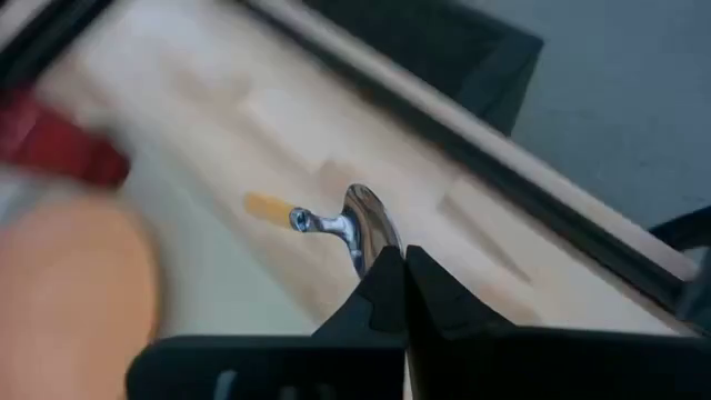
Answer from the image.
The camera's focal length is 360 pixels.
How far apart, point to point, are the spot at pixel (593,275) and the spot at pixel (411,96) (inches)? 9.0 inches
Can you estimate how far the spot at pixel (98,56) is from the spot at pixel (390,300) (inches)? 23.1 inches
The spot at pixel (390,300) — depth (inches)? 2.9 inches
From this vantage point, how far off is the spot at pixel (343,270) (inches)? 13.1 inches
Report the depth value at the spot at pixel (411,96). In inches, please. 14.6 inches
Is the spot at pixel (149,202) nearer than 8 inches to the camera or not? Nope
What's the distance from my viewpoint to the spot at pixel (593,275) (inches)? 11.2 inches
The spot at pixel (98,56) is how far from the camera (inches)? 19.1 inches
